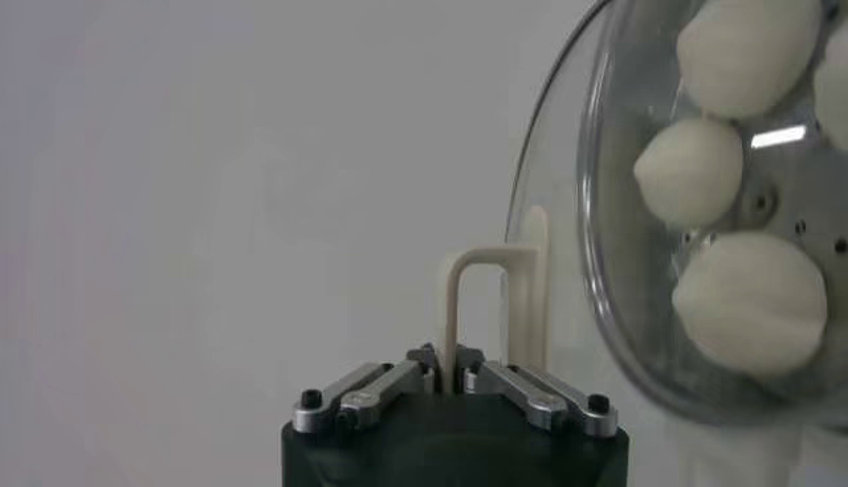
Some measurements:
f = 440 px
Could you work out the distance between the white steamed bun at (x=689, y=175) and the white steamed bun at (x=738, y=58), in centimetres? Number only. 7.4
